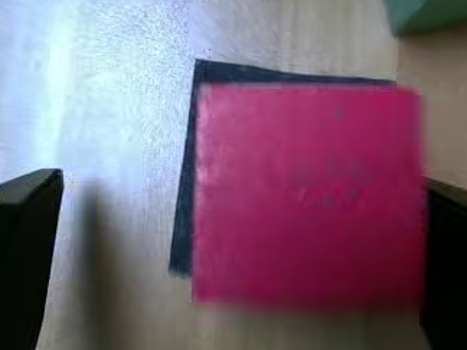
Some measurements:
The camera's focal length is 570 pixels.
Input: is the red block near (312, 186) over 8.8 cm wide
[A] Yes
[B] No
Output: [B] No
